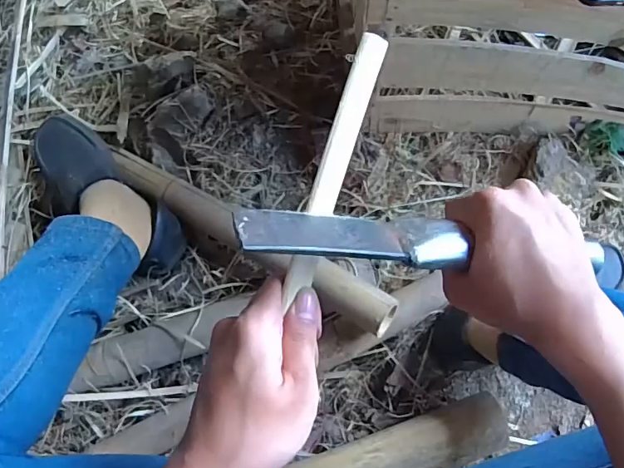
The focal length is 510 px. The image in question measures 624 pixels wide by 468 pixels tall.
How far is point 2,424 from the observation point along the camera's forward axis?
34.7 cm

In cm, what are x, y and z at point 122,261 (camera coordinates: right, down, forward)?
(-20.5, 2.4, 53.0)

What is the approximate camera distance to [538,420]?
0.573m

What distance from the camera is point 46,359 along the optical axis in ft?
1.339

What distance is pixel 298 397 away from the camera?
25.7cm

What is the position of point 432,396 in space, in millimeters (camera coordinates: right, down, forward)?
(147, 191, 581)

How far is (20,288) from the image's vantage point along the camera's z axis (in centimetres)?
43.8

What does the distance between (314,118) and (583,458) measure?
0.519 metres

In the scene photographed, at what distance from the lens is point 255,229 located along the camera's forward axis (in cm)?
25.7

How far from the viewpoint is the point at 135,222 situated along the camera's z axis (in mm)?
565

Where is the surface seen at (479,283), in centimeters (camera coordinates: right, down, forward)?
(9.9, 2.7, 29.2)

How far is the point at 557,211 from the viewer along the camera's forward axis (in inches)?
11.51

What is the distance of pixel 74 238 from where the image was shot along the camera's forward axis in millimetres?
496
